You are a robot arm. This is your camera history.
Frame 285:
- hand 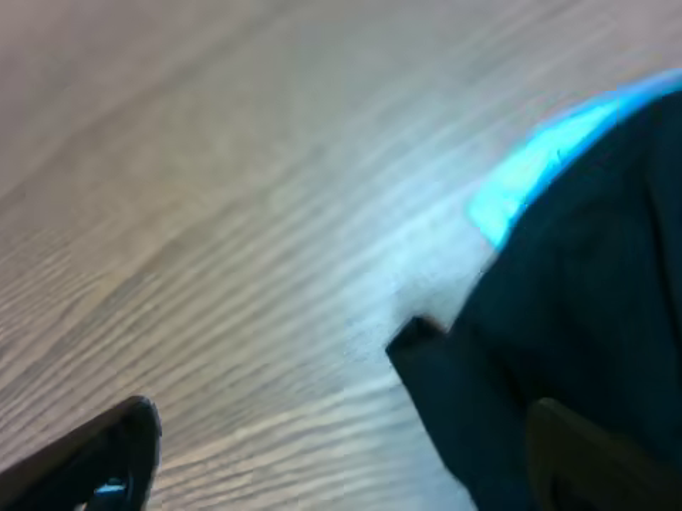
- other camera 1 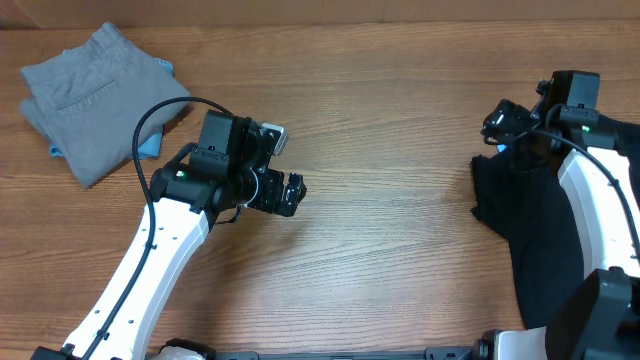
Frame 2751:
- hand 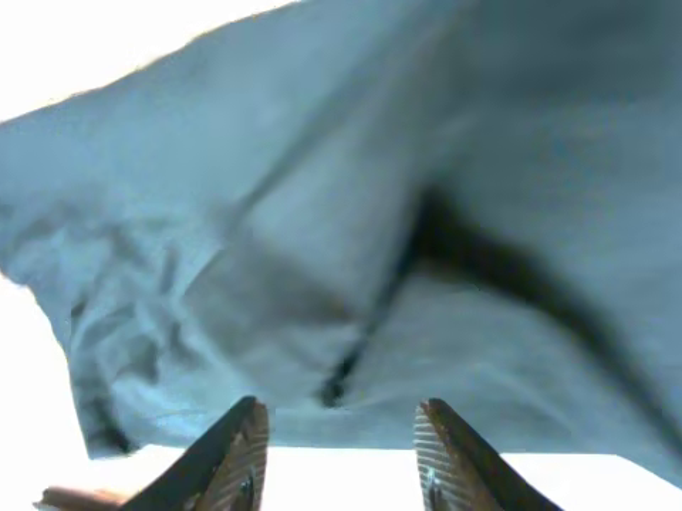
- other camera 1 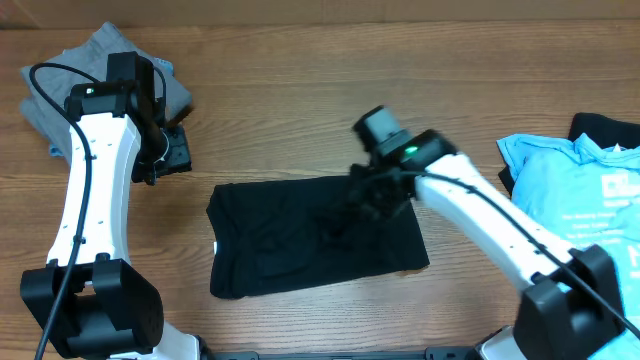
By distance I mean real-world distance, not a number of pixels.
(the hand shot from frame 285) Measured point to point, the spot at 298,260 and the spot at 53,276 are 180 mm apart.
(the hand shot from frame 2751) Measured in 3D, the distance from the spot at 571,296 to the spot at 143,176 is 201 mm.
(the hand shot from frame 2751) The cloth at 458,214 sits 176 mm from the camera.
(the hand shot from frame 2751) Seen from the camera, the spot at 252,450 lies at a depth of 84 mm.
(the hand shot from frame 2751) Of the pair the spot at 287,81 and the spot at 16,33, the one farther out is the spot at 16,33.
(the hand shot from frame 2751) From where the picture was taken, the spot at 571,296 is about 178 mm away.
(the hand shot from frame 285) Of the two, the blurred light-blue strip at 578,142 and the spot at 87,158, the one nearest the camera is the blurred light-blue strip at 578,142.
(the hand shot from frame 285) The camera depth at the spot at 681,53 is 197 mm.
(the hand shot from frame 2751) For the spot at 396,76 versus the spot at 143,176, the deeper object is the spot at 143,176.
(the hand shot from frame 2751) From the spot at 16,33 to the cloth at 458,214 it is 226 mm.
